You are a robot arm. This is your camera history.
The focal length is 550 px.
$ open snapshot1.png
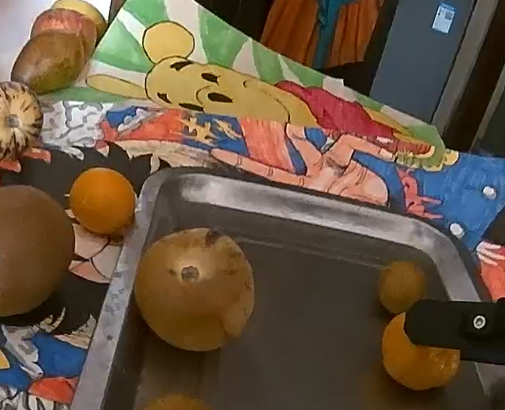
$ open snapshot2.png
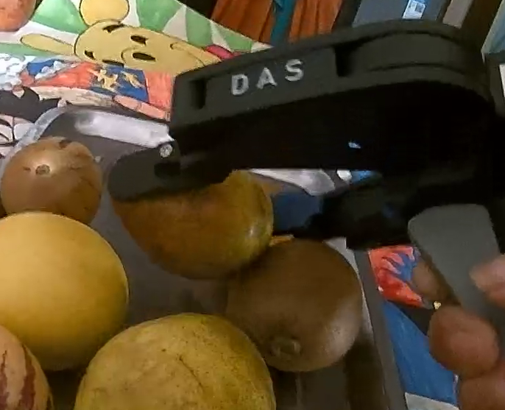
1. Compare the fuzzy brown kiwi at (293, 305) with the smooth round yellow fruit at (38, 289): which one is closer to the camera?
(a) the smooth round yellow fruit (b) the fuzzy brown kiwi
a
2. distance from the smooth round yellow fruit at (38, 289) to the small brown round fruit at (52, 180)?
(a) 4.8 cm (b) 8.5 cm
b
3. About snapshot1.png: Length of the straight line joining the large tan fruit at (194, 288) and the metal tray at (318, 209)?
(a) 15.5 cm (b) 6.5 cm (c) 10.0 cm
a
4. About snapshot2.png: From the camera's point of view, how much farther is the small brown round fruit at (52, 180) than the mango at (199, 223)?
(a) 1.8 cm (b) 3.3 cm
b
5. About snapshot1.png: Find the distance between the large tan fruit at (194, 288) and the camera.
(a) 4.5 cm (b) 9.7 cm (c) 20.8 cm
c
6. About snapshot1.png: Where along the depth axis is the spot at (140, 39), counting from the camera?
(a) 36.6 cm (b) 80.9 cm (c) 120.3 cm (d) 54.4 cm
d
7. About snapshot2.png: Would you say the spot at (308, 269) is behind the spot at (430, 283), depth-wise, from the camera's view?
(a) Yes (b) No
a
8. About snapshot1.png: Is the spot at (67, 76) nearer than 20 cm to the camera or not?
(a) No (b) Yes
a
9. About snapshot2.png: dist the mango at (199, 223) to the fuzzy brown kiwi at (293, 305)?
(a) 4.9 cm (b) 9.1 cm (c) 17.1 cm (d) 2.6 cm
a
